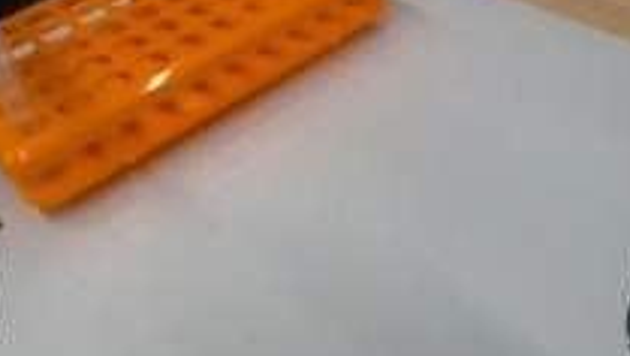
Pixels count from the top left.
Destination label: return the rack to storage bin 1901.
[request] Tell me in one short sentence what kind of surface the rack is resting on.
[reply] It is resting on a plain, flat white surface.
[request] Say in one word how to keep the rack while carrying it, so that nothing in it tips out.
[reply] Level
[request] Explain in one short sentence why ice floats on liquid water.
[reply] Ice floats because it is less dense than liquid water.
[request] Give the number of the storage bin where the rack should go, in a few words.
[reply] Storage bin 1901
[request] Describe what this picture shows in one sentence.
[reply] An orange plastic rack with rows of round holes sits on a white surface, with part of a clear tube-like object at its left edge.
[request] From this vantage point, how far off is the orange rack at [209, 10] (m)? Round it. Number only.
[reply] 0.35
